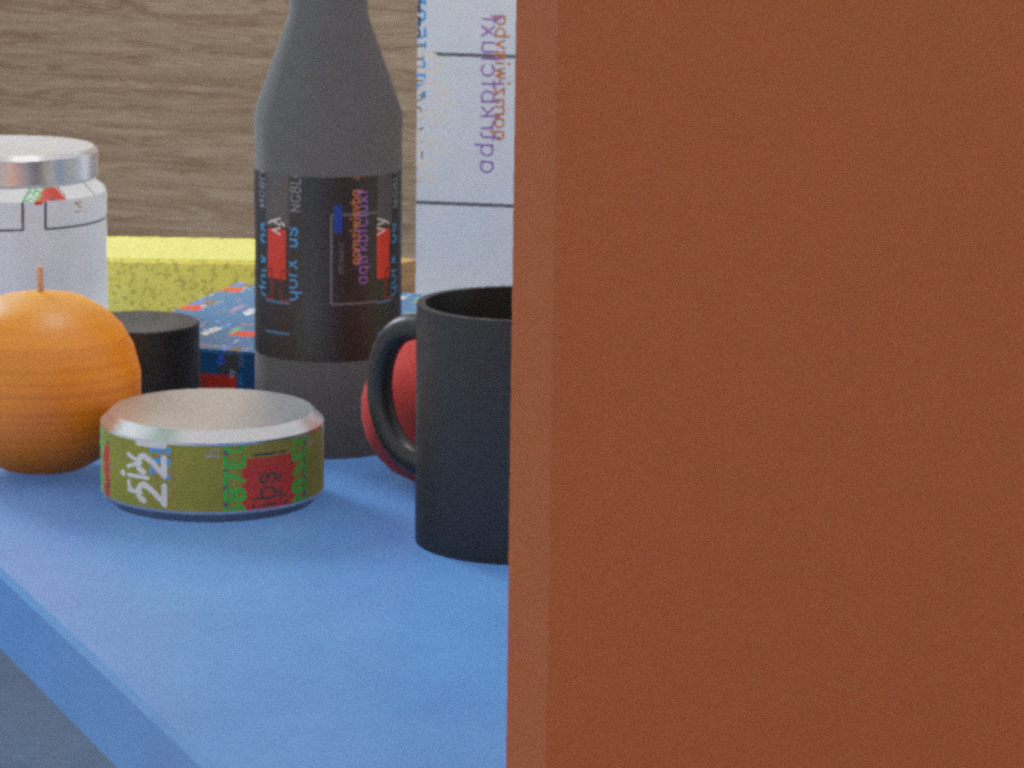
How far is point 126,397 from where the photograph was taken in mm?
1208

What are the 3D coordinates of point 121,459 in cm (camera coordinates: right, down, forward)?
(-14.6, 2.8, 115.6)

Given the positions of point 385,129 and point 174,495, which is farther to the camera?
point 385,129

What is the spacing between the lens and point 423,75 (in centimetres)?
148.7

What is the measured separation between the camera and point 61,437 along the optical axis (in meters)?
1.193

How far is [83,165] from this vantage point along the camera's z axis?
1.409m

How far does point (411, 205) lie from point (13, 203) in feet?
9.399

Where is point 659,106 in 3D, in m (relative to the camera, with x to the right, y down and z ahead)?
(0.029, -0.055, 0.616)

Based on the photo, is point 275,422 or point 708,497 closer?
point 708,497

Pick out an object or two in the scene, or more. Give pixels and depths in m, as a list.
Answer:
- can [212,455]: 1.142 m

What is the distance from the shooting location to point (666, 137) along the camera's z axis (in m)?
0.618

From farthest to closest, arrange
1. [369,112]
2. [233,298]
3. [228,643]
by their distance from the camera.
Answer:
1. [233,298]
2. [369,112]
3. [228,643]

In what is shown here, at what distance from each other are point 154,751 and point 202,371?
0.439m

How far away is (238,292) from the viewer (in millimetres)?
1485

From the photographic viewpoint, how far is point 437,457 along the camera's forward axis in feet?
3.617

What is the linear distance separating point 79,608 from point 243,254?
1.732 ft

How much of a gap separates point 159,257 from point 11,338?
34.6 centimetres

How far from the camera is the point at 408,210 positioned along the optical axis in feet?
13.936
